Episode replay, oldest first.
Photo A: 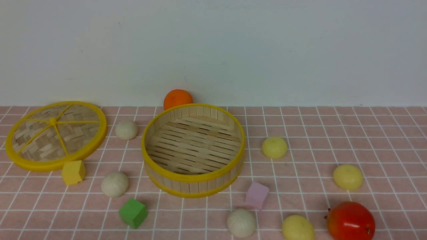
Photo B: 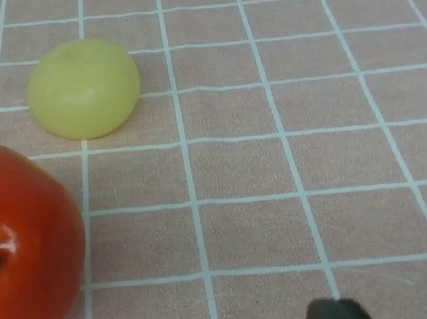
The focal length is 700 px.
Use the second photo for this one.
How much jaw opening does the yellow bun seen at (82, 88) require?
5cm

